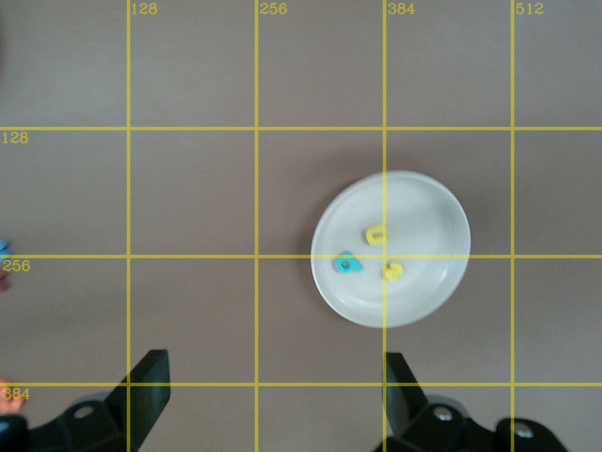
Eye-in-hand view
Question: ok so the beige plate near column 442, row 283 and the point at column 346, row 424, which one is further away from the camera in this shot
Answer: point at column 346, row 424

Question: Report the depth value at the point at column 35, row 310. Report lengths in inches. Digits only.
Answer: 17.9

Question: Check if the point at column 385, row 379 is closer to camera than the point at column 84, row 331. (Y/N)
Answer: Y

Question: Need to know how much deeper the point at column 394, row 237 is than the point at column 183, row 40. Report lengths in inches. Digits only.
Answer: 3.0

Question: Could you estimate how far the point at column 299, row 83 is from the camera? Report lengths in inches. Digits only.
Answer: 15.8

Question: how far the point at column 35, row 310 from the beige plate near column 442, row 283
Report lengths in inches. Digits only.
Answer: 20.4

